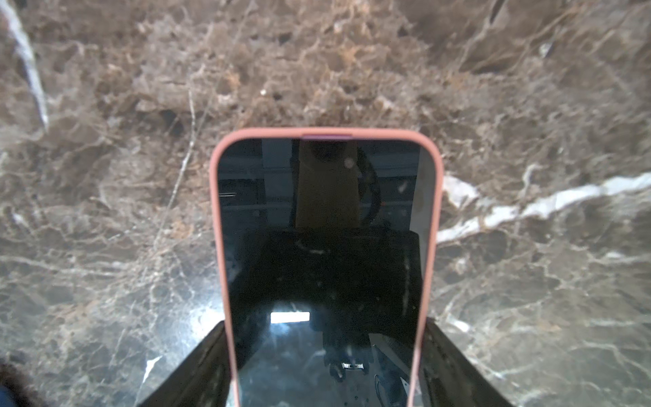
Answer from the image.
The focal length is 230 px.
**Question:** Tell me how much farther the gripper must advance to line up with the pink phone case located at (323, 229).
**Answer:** Roughly 7 mm.

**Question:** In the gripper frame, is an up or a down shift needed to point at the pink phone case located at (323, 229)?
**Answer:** Up.

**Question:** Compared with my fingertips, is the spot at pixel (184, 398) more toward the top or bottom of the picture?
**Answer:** Bottom.

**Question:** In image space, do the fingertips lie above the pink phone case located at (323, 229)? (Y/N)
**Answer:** N.

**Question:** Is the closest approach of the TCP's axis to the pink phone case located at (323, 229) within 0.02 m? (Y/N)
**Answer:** N.

